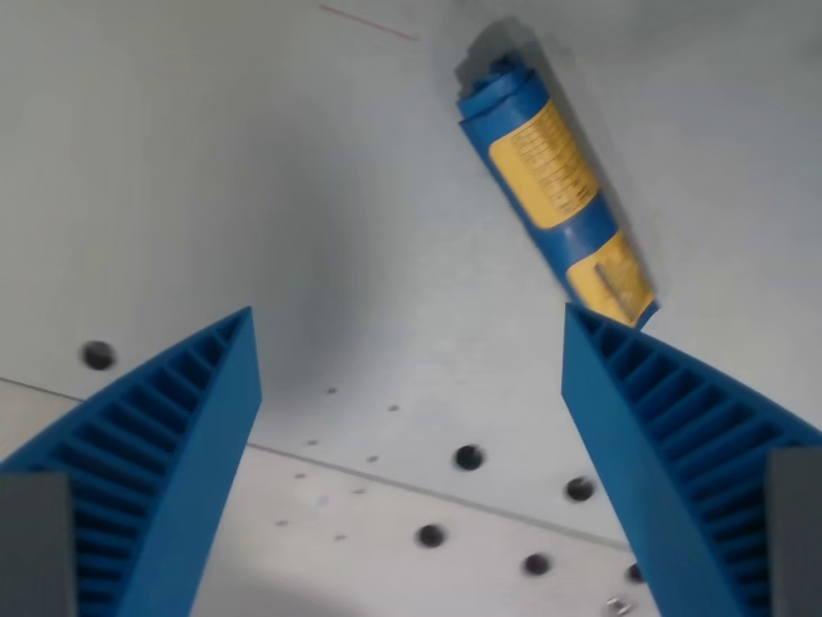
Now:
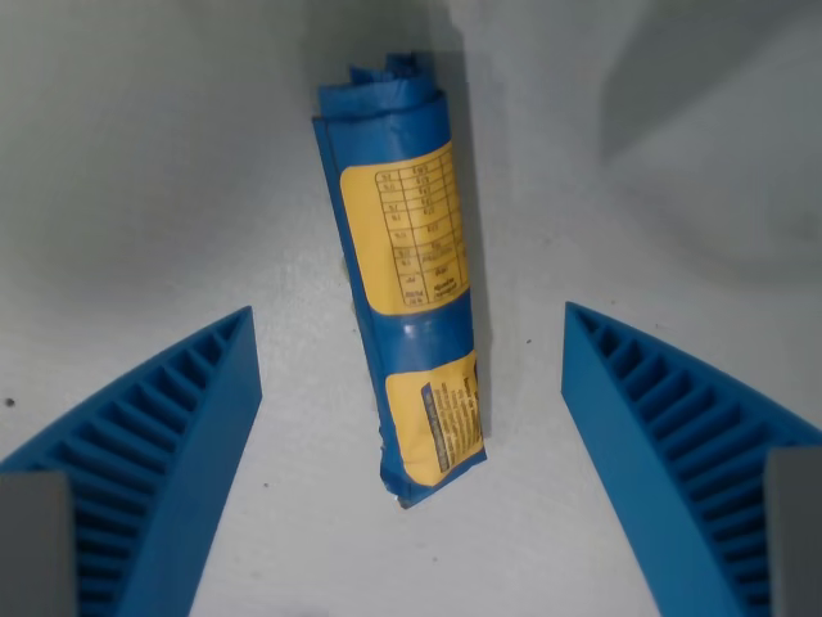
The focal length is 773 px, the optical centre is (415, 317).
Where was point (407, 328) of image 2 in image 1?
[568, 230]
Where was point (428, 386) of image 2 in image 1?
[597, 264]
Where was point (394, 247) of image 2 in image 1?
[540, 180]
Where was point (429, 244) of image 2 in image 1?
[562, 169]
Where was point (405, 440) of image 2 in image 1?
[596, 307]
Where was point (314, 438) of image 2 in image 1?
[532, 340]
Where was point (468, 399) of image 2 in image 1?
[628, 263]
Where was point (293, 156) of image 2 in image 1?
[452, 153]
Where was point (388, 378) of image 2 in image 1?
[568, 270]
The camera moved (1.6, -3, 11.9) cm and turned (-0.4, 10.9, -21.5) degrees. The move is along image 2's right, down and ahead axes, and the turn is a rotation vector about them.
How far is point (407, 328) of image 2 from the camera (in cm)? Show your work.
Match in image 1: (568, 230)
Lens distortion: small
Without the rotation = (568, 230) rotated by (0.4, -10.9, 21.5) degrees = (444, 260)
Parallax in y = 260 − 328 = -68 px
Pixels from centre = 260 − 317 = -57 px
Depth = (focal length × move down − pixels from centre × move ahead) ÷ parallax = (773 × (-3) − (-57) × 11.9) ÷ (-68) = (-2319 − (-678.3)) ÷ (-68) = -1640.7 ÷ (-68) = 24.1 cm
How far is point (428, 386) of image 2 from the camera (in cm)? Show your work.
Match in image 1: (597, 264)
Lens distortion: small
Without the rotation = (597, 264) rotated by (0.4, -10.9, 21.5) degrees = (458, 302)
Parallax in y = 302 − 386 = -84 px
Pixels from centre = 302 − 317 = -15 px
Depth = (focal length × move down − pixels from centre × move ahead) ÷ parallax = (773 × (-3) − (-15) × 11.9) ÷ (-84) = (-2319 − (-178.5)) ÷ (-84) = -2140.5 ÷ (-84) = 25.5 cm
